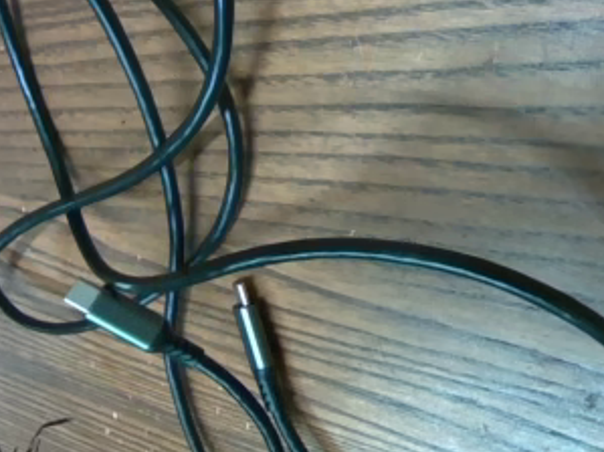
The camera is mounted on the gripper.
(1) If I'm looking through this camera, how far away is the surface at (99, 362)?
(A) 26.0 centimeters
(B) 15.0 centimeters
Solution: A
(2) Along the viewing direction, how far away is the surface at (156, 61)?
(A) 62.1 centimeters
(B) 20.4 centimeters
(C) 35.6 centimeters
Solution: B
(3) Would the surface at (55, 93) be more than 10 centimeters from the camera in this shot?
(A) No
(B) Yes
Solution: B
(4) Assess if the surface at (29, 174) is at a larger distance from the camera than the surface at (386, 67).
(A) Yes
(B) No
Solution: A
